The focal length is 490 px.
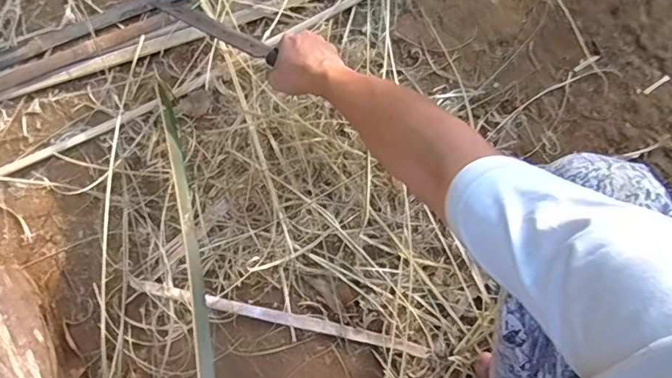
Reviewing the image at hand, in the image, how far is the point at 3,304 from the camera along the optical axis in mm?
622

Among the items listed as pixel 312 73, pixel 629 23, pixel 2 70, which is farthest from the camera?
pixel 629 23

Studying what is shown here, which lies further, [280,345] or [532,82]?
[532,82]

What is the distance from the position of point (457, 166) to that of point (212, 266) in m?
0.46

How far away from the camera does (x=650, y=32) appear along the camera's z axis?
895 mm

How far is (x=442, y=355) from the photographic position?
2.394 ft

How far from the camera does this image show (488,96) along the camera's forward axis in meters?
0.83

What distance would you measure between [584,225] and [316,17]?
0.69 metres

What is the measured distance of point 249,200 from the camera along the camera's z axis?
30.11 inches

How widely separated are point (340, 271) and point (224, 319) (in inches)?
7.35

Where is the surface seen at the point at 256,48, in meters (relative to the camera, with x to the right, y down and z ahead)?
(-0.116, -0.205, 0.700)

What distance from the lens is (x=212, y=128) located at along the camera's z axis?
2.609 ft

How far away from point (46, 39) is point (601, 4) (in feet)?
3.26

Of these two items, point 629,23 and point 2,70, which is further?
point 629,23

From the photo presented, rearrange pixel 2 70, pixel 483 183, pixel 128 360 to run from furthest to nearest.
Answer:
1. pixel 2 70
2. pixel 128 360
3. pixel 483 183

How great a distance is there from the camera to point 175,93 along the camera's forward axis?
817 millimetres

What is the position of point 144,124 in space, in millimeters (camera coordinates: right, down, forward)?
(-320, -108, 795)

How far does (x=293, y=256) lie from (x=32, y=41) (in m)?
0.59

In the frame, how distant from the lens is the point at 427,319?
740mm

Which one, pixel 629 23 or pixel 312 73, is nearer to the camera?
pixel 312 73

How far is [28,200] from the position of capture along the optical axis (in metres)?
0.76

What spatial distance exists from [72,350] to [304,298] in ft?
1.14

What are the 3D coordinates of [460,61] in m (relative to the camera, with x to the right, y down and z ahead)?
(0.213, -0.220, 0.846)
